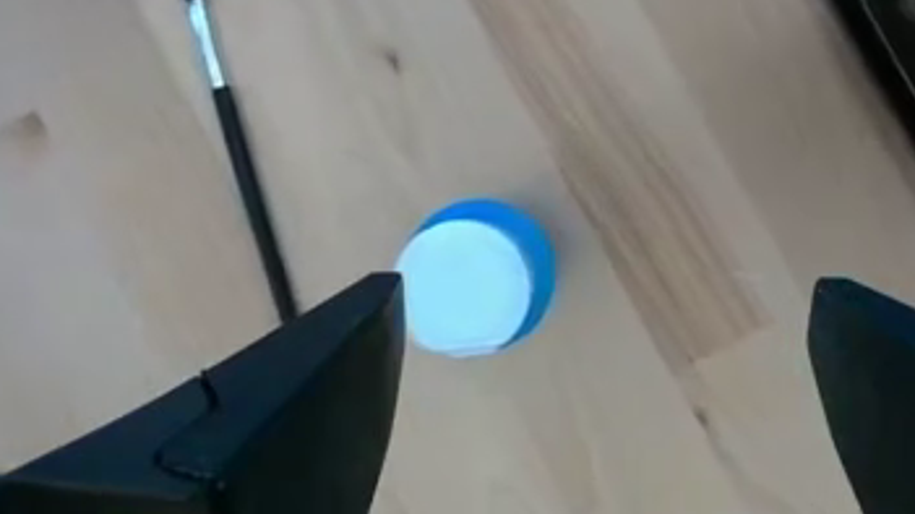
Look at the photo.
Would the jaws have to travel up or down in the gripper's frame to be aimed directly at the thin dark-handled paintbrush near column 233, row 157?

down

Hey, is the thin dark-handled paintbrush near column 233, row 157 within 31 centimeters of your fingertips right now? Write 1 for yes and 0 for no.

1

